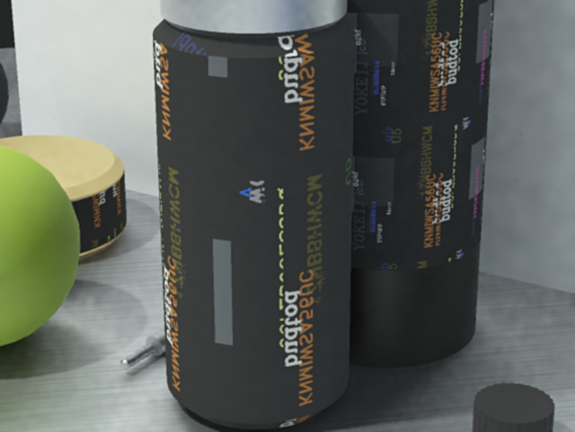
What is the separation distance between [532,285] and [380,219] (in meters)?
0.12

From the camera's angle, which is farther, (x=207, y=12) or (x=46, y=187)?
(x=46, y=187)

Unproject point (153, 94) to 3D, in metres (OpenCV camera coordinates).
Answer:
(-0.064, -0.058, 0.647)

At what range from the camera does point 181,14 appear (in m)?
0.41

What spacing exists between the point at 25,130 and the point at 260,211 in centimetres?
30.3

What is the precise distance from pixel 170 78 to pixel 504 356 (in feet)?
0.58

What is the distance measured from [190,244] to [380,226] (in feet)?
0.26

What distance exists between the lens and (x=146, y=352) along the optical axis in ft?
1.66

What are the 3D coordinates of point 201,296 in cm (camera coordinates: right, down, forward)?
(-2.8, 2.6, 44.5)

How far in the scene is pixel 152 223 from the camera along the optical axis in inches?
24.99

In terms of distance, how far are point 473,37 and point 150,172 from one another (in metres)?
0.24

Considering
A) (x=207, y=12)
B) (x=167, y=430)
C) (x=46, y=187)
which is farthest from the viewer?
(x=46, y=187)

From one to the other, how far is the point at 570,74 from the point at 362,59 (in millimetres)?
112

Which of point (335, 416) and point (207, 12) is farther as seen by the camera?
point (335, 416)

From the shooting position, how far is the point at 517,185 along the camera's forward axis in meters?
0.56

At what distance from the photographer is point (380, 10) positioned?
454 millimetres

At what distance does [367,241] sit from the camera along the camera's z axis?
486mm

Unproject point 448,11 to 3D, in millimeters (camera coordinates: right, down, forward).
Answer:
(55, -69, 458)

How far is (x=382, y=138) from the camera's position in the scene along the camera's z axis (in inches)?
18.54

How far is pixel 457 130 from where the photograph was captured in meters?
0.48

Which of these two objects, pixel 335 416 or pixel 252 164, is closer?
pixel 252 164

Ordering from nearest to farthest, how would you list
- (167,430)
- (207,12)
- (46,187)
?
(207,12) → (167,430) → (46,187)

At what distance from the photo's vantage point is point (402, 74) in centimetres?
46.2
